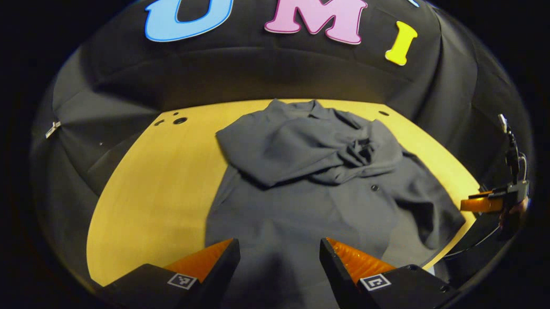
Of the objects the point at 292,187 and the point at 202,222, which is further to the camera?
the point at 292,187

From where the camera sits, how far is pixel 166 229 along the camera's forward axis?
0.649 feet

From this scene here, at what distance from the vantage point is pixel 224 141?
36.5 cm

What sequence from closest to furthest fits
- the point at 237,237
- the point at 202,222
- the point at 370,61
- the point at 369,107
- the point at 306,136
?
the point at 237,237
the point at 202,222
the point at 306,136
the point at 370,61
the point at 369,107

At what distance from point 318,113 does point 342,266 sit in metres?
0.530

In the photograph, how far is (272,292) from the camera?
0.416 feet

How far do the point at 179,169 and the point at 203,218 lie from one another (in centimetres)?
15.3

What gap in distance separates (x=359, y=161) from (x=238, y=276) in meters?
0.277

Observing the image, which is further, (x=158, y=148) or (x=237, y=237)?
(x=158, y=148)

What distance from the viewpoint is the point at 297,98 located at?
0.690 meters

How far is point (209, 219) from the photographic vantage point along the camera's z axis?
214 mm

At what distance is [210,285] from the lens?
0.060 m

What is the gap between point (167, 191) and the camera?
0.264 metres

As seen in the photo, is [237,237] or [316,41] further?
[316,41]

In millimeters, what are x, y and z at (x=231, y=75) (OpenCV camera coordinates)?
(-159, -331, 543)

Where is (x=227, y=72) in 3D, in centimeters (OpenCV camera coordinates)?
(-17.2, -34.0, 52.7)

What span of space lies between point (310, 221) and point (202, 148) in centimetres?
31.0

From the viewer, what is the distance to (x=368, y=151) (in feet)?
0.920

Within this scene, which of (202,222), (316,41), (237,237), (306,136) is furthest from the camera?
(316,41)

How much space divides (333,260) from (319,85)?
70.0cm

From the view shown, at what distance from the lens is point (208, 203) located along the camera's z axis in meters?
0.246

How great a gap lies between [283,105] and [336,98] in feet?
0.989

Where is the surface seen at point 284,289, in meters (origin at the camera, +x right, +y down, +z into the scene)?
(0.009, 0.172, 0.131)
